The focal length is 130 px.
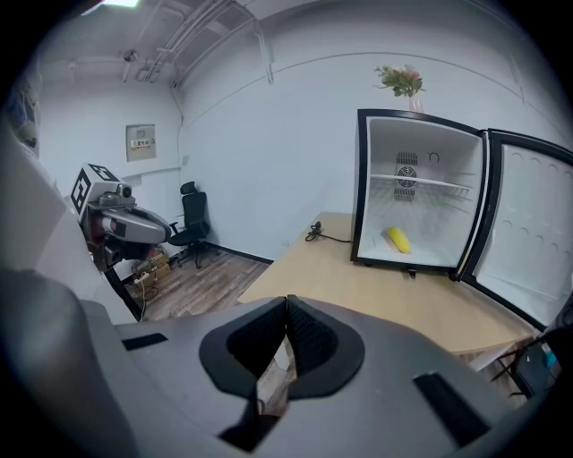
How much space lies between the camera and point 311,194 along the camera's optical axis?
1138 millimetres

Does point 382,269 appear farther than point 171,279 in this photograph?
No

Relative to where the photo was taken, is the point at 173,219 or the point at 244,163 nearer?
the point at 244,163

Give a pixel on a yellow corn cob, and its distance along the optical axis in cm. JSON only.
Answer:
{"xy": [397, 238], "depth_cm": 40.9}

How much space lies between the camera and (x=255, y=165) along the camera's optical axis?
1.261 meters

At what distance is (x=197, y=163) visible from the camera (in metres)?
1.622

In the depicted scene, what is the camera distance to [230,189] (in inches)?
59.55

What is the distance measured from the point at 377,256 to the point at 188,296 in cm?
170.4

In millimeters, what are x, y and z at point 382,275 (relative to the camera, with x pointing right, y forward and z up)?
(307, 371, -151)

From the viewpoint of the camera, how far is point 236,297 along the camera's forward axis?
1215 mm

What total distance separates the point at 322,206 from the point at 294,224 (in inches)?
13.49

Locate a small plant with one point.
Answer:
(400, 81)

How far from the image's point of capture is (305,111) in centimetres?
89.2

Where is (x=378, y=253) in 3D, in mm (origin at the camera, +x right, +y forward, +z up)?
(301, 397, -81)

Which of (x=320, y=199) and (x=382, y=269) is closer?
(x=382, y=269)

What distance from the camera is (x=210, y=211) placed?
183.1cm

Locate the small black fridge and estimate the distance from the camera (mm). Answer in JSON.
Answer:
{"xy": [363, 178], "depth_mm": 325}

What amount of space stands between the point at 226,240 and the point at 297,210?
1240 mm

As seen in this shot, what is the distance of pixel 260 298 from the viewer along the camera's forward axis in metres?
0.345

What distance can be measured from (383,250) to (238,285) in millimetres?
1398
